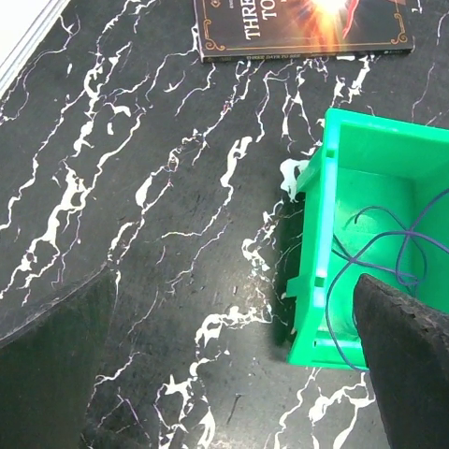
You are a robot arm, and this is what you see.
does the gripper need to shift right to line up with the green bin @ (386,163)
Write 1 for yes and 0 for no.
1

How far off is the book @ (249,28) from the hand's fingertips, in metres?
Approximately 0.307 m.

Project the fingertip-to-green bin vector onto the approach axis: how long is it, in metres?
Approximately 0.177 m.

